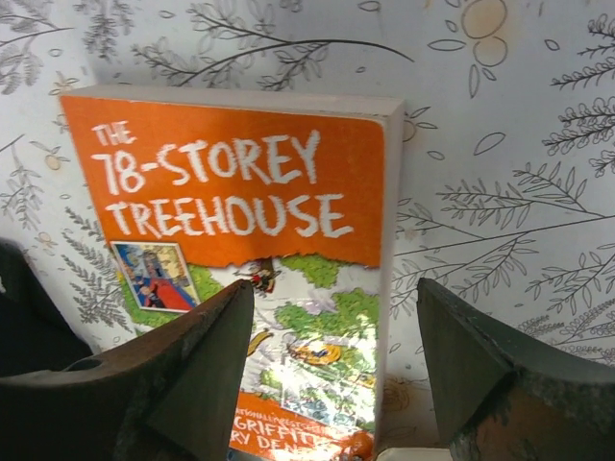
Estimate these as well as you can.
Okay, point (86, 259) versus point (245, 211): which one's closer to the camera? point (245, 211)
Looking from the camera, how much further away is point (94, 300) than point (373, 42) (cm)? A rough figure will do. 13
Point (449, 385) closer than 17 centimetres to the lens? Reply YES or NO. YES
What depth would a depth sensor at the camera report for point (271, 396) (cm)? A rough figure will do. 21
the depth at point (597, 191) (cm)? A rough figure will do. 13
